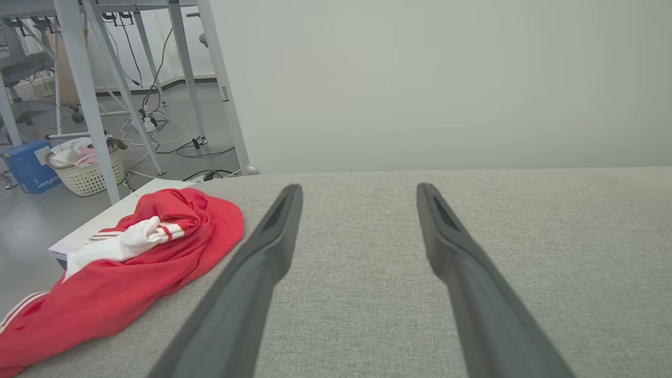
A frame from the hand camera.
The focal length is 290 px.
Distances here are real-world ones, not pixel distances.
Measure the straight-line distance from pixel (218, 59) to pixel (361, 335).
Answer: 64.0 centimeters
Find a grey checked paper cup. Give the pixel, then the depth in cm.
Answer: Not in this picture
What depth does the camera see pixel (129, 169) at?
Answer: 141.3 centimeters
So how far away from us is the blue box in this picture?
Answer: 123.5 centimeters
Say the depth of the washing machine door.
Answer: No washing machine door visible
